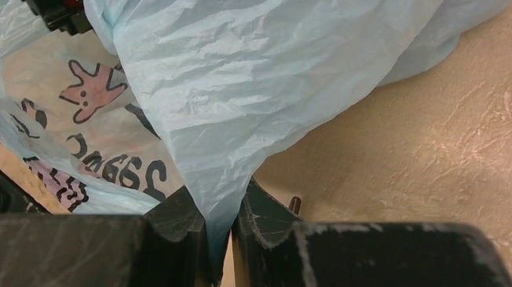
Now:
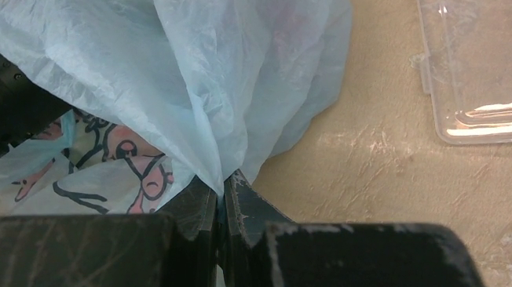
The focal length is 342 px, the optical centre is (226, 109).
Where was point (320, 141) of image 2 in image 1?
[412, 96]
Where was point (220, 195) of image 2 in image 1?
on the gripper
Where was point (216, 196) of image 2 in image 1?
on the gripper
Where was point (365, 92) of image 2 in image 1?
[489, 40]
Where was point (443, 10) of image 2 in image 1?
out of view
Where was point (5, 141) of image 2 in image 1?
moved
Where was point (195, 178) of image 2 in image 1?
on the gripper
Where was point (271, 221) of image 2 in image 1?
on the gripper
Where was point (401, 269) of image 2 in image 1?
on the gripper
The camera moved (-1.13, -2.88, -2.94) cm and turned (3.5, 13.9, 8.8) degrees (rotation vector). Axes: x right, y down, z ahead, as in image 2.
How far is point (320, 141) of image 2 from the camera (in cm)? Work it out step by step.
Same point in image 1: (412, 96)
Lens distortion: small
Corrected for the turn = (412, 96) rotated by (-3.5, -13.9, -8.8) degrees = (313, 97)
Shift in y = 97 - 141 = -44 px
Pixels from centre = 97 - 109 = -12 px
Depth = (focal length * move down - pixels from centre * move ahead) / shift = (342 * (-2.88) - (-12) * (-2.94)) / (-44) = (-984.96 - 35.28) / (-44) = -1020.24 / (-44) = 23.2 cm
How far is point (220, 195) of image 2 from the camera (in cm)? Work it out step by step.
Same point in image 1: it moves with the camera, so can't triangulate
Depth: about 10.1 cm
